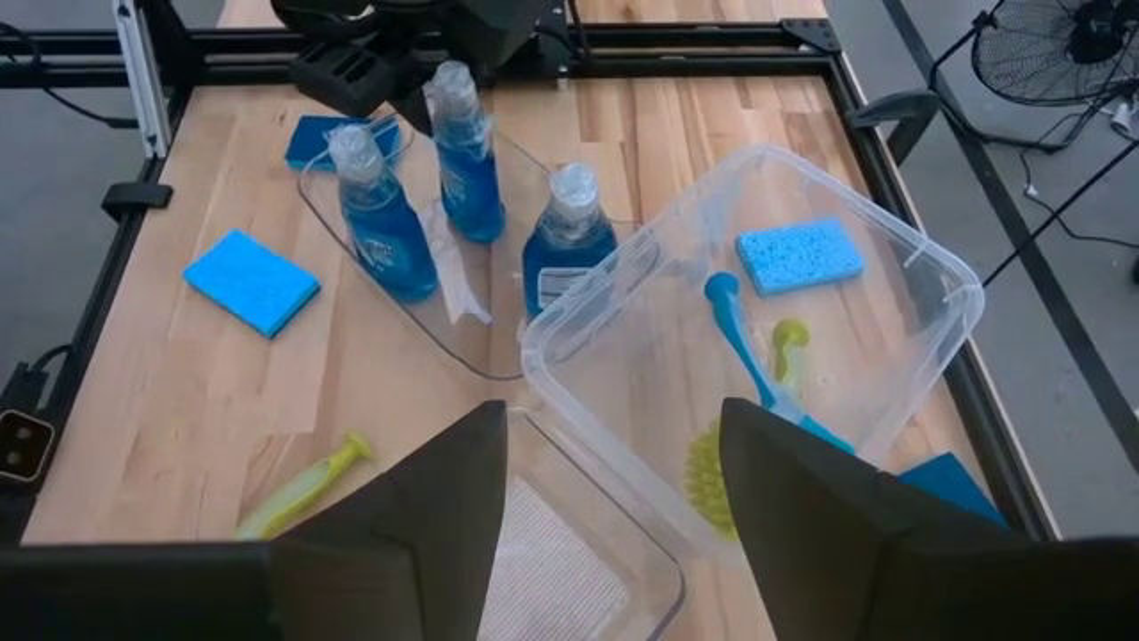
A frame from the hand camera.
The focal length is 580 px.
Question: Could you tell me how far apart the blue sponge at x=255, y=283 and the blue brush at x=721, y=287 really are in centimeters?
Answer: 41 cm

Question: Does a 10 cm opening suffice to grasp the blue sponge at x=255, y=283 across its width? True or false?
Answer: True

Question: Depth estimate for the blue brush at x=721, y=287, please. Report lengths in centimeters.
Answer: 50 cm

